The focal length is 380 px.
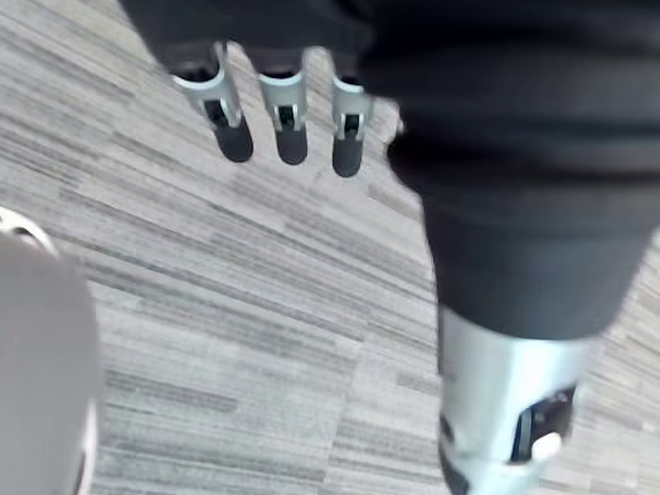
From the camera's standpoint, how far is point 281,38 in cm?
6.8

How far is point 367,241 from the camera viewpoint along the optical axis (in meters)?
0.641

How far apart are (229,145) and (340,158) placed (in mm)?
52

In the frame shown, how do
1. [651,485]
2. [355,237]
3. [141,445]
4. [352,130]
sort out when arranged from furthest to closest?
[651,485], [355,237], [141,445], [352,130]

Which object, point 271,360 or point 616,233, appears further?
point 271,360

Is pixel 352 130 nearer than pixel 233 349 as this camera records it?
Yes

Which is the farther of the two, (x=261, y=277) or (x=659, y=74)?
(x=261, y=277)

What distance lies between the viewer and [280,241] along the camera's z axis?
0.581 metres

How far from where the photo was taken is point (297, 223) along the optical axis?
59.7 cm

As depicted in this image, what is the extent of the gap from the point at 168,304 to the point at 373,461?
1.292 ft

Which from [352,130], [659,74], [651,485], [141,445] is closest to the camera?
[659,74]

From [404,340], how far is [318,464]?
0.232m

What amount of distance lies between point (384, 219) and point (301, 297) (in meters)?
0.203

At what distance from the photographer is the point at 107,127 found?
20.11 inches

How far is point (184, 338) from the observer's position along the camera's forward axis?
507mm

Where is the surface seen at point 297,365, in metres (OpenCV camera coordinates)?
(-0.047, 0.175, 0.565)

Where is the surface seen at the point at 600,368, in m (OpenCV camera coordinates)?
(0.618, 0.277, 0.844)

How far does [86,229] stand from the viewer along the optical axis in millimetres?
481

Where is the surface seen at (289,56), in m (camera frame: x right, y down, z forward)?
(-0.014, -0.066, 0.132)

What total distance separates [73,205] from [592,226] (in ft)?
1.826

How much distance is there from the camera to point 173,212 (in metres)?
0.528

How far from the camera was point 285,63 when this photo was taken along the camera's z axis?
5.46 inches

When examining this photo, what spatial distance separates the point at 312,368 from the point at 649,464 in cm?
90.8
